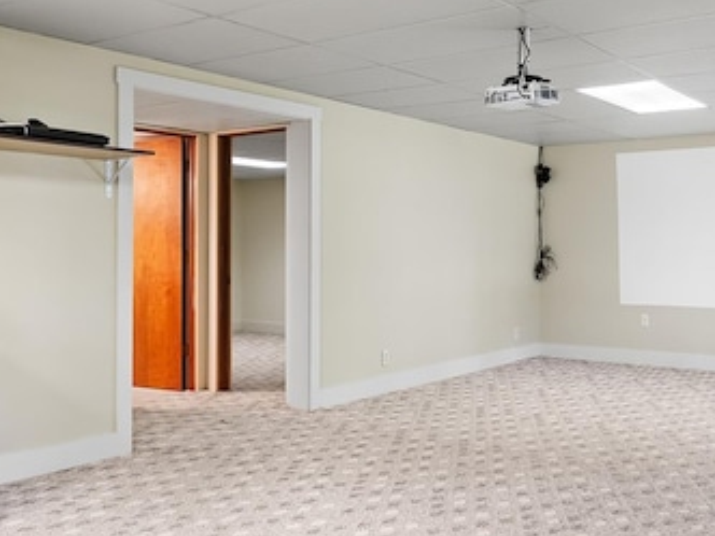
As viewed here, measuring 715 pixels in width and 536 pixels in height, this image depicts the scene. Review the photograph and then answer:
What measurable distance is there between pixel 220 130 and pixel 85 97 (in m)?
2.34

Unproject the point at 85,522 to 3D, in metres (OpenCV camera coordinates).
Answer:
(-1.22, 1.15, 3.85)

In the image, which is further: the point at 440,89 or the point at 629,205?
the point at 629,205

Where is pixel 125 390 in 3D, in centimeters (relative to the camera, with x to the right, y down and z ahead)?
(-138, 74, 513)

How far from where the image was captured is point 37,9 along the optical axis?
165 inches

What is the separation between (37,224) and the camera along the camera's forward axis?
15.4 ft

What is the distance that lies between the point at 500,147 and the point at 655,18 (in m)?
4.57

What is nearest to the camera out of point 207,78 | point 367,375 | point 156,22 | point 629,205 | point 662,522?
point 662,522

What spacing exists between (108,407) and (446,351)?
356cm

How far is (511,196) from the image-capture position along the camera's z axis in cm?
873

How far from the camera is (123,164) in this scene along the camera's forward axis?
5056 millimetres

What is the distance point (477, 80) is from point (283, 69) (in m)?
1.29

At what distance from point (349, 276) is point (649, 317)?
3.63m

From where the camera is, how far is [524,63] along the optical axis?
14.8 ft

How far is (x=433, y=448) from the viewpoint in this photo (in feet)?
16.4

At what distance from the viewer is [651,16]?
396 cm

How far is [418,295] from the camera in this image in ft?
24.3

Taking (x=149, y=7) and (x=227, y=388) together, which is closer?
(x=149, y=7)

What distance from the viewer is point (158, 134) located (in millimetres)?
7491

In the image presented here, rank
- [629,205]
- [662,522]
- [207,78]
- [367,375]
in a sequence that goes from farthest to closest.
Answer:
1. [629,205]
2. [367,375]
3. [207,78]
4. [662,522]

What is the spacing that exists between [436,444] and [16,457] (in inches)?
92.7

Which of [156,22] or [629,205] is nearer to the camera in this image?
[156,22]

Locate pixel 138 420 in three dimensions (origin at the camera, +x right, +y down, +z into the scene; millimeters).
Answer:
(-1559, 1108, 6133)
